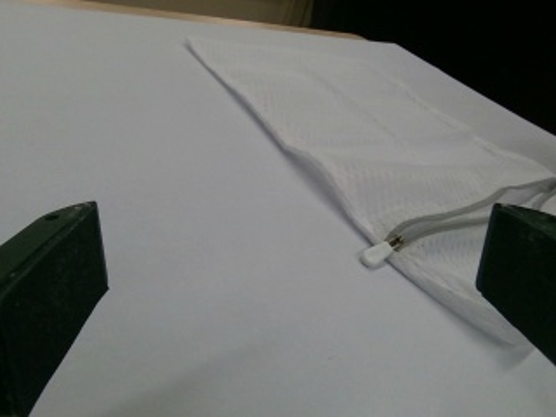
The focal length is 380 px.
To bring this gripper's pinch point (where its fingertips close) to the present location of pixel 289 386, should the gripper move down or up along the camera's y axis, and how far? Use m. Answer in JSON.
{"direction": "down", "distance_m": 0.068}

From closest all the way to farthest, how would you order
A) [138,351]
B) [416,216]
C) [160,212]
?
1. [138,351]
2. [160,212]
3. [416,216]

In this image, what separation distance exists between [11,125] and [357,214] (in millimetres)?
229

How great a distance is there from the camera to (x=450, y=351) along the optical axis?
20.4cm

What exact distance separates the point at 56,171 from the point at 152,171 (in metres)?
0.05

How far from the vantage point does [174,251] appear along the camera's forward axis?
0.632 feet

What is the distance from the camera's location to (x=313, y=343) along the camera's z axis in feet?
0.59

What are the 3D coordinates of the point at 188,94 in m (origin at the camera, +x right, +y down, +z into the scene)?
(-0.076, -0.097, 0.316)

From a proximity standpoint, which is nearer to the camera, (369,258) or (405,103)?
(369,258)

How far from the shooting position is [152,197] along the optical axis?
21.5 cm

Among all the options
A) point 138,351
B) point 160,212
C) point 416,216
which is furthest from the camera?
point 416,216

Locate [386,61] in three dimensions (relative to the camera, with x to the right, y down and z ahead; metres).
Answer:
(0.162, -0.222, 0.580)

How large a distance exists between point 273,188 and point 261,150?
4.4cm

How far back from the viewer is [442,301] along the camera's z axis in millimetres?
229

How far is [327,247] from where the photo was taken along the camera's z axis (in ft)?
0.76

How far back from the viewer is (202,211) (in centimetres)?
22.0

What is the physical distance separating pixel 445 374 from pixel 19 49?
369 mm

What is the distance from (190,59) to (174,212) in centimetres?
21.8

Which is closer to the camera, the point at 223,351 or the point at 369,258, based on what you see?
the point at 223,351

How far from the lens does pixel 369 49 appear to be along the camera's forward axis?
605 millimetres

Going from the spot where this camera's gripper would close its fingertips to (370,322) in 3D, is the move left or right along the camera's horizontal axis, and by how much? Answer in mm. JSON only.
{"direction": "right", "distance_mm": 47}

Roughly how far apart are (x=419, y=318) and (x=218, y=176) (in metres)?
0.15

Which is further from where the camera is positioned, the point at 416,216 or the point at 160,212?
the point at 416,216

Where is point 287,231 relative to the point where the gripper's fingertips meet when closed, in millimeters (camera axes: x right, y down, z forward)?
(4, 7, 117)

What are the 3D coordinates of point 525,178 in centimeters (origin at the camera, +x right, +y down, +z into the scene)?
(25.5, -3.1, 40.6)

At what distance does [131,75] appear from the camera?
0.31 m

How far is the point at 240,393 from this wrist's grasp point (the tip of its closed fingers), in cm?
7.9
